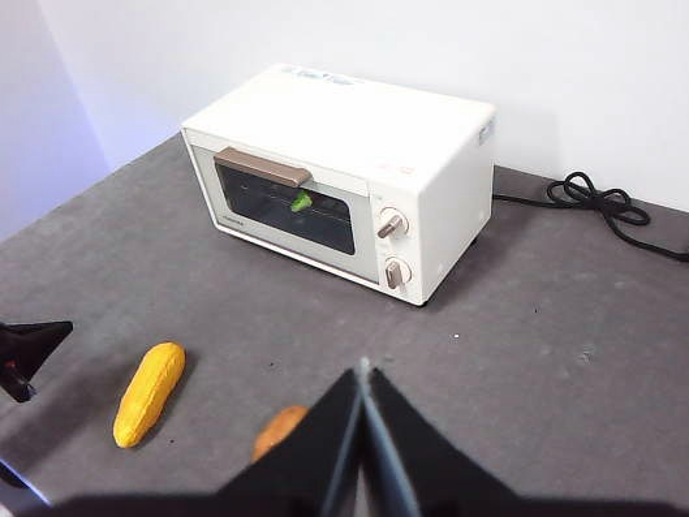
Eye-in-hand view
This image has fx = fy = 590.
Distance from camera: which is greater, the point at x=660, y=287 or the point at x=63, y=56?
The point at x=63, y=56
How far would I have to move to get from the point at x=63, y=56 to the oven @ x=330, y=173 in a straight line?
Approximately 45.6 inches
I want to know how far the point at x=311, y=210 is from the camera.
Approximately 29.0 inches
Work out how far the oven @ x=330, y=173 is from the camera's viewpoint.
Approximately 26.4 inches
